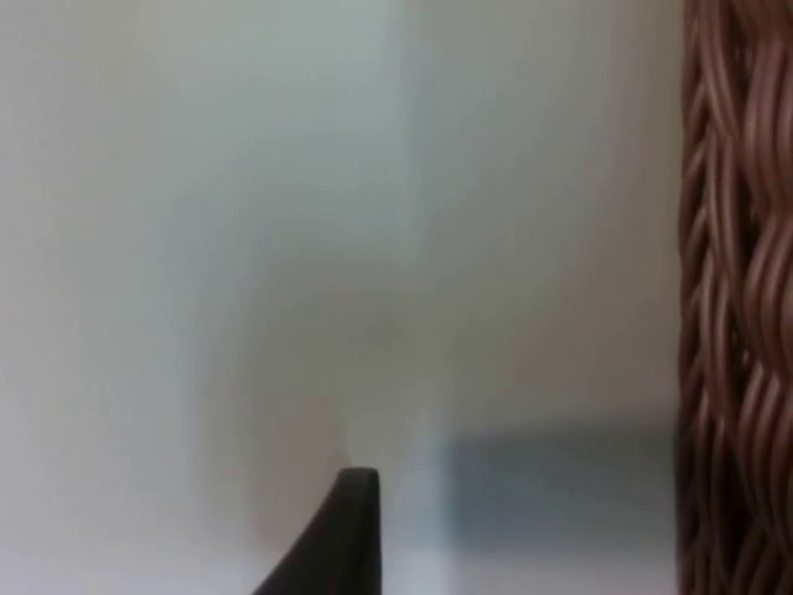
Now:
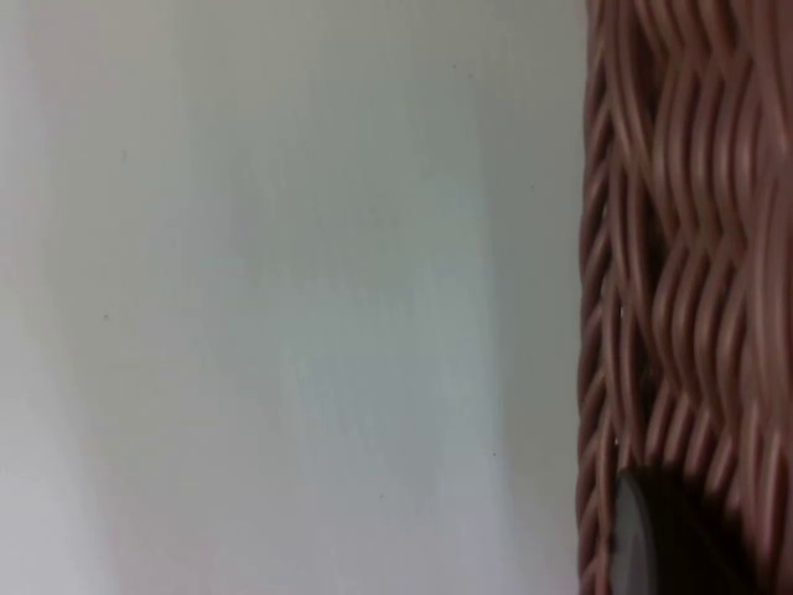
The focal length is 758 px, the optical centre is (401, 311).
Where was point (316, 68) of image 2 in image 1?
out of view
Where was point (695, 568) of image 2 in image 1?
on the gripper
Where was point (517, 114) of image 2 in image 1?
out of view
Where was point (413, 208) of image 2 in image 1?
out of view
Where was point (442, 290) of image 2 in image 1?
out of view
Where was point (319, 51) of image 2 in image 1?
out of view
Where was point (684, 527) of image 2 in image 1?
on the gripper
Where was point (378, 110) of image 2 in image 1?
out of view
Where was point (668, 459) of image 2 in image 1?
moved
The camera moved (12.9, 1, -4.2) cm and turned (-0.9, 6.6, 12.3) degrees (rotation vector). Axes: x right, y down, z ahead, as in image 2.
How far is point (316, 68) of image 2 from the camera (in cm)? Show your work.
Match in image 1: out of view, so can't triangulate
Depth ≈ 20.4 cm
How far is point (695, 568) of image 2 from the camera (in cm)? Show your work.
Match in image 1: it moves with the camera, so can't triangulate
Depth ≈ 11.3 cm
